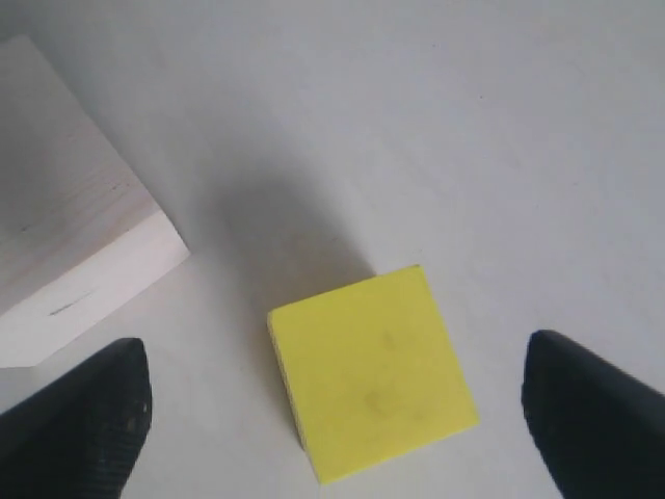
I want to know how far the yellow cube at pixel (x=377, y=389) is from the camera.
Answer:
That's 7.0 inches.
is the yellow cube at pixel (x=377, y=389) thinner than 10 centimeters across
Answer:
yes
